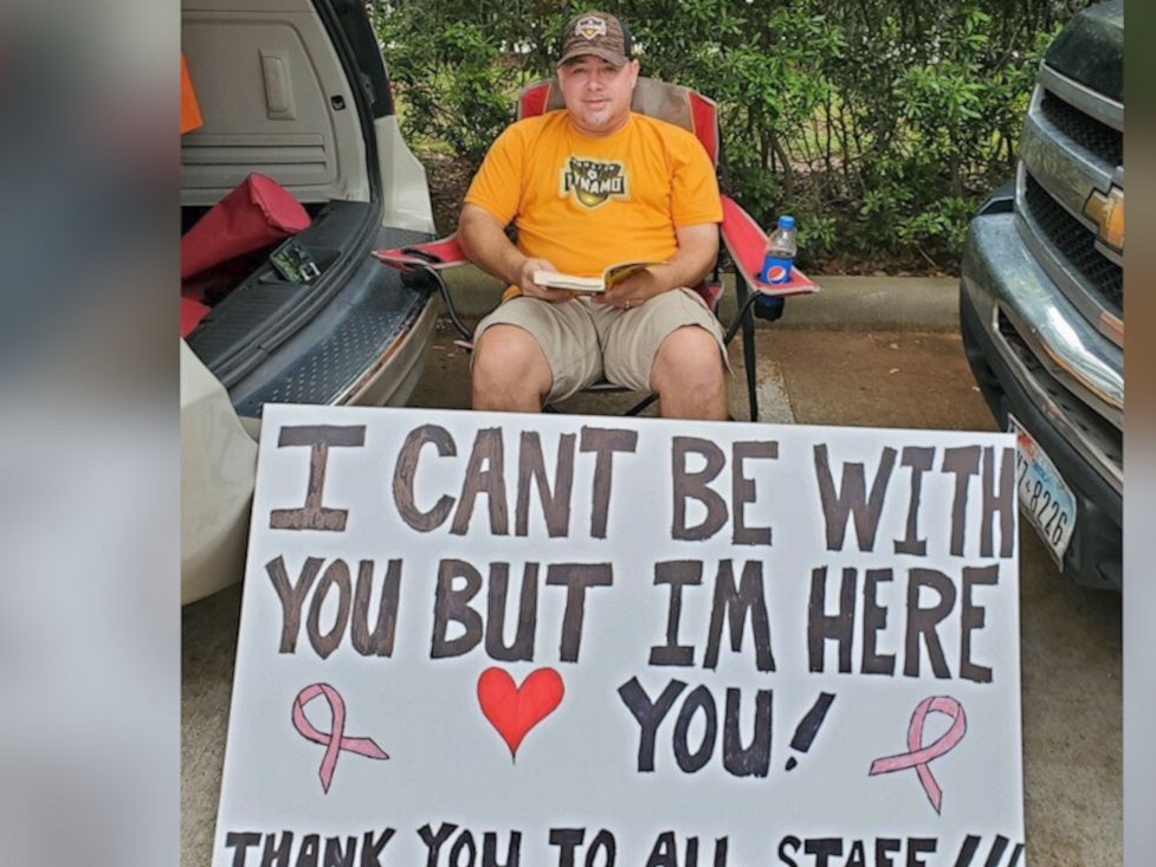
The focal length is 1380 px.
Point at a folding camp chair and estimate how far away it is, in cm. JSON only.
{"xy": [733, 230], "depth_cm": 295.0}
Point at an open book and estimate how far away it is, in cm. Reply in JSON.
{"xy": [592, 280], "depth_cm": 268.1}
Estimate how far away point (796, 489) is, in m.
2.116
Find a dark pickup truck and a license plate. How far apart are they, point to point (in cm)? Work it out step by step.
Dark pickup truck: at (1058, 296), depth ≈ 241.6 cm
License plate: at (1045, 495), depth ≈ 230.9 cm
Difference across the image ≈ 34.5 cm
Depth difference = 241.6 − 230.9 = 10.7 cm
Distance = √(difference across the image² + depth difference²) = √(34.5² + 10.7²) = 36.1 cm
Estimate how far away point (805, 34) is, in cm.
406.9
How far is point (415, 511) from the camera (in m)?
2.105
